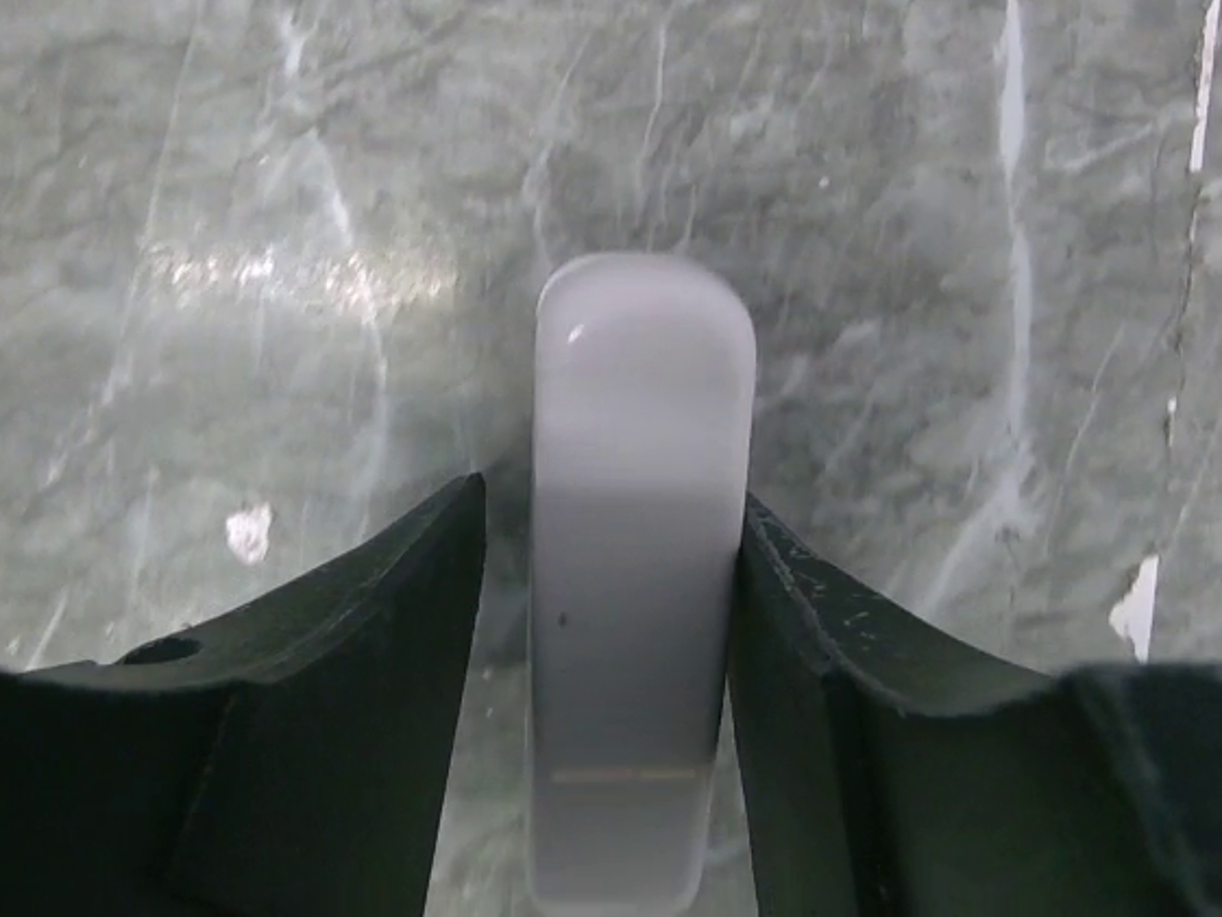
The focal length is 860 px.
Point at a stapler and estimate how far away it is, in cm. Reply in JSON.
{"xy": [637, 526], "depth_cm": 11.1}
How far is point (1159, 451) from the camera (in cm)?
17.2
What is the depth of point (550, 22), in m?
0.150
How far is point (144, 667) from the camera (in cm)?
6.9
